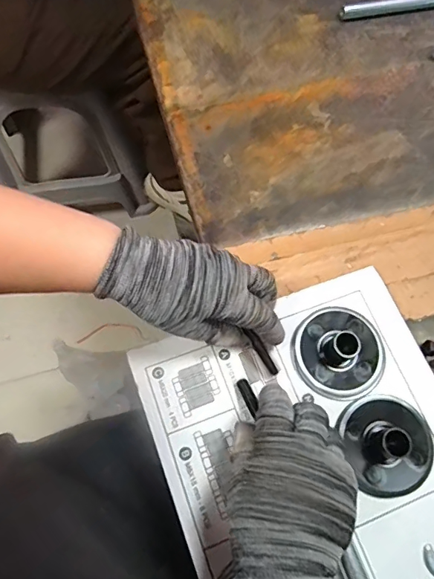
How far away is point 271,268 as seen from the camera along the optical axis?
402 mm

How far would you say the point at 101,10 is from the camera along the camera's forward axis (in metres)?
0.63

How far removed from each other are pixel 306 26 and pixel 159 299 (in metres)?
0.42

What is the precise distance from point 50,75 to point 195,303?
1.950 feet

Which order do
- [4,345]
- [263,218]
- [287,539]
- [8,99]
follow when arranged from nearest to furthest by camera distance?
[287,539], [263,218], [8,99], [4,345]

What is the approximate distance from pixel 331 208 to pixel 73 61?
493mm

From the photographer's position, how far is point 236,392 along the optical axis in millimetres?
356

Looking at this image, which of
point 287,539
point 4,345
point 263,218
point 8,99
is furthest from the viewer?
point 4,345

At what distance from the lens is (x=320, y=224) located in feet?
1.40

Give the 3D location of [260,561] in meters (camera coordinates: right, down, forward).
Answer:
(0.024, 0.149, 0.250)

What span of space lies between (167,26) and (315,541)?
53.4 centimetres

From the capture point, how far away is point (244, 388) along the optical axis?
0.35 metres

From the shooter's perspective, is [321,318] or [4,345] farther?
[4,345]

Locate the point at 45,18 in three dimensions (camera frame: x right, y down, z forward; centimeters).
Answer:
(-23.8, -37.6, 62.6)

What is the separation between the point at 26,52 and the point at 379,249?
0.59m

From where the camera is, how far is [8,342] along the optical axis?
3.707 ft

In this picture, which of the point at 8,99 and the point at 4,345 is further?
the point at 4,345

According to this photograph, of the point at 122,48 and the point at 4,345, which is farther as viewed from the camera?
the point at 4,345

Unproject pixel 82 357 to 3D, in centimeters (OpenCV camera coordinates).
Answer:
(-22.5, 11.3, 76.4)

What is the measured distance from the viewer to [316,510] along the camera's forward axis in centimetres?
26.1

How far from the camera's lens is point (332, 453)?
0.930ft

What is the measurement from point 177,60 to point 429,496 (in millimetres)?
483

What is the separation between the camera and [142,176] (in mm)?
1108
